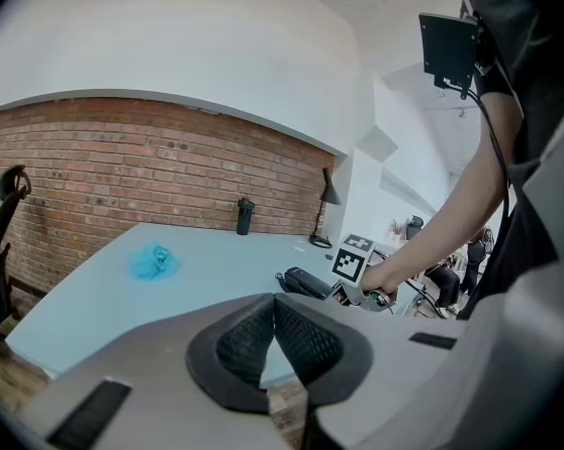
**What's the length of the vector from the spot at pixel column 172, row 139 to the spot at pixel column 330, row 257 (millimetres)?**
Taking depth into account, the spot at pixel column 172, row 139 and the spot at pixel column 330, row 257 are 1048 mm apart.

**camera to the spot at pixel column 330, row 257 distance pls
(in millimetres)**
The estimated depth of the spot at pixel column 330, row 257 from the camera is 761 mm.

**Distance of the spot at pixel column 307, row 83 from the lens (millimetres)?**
The camera is separated from the spot at pixel column 307, row 83 by 762 mm.

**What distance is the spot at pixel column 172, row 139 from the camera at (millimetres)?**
The spot at pixel column 172, row 139 is at a depth of 630 mm.

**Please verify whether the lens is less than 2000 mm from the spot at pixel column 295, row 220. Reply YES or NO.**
YES

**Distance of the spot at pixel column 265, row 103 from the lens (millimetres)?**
Looking through the camera, the spot at pixel column 265, row 103 is about 684 mm away.

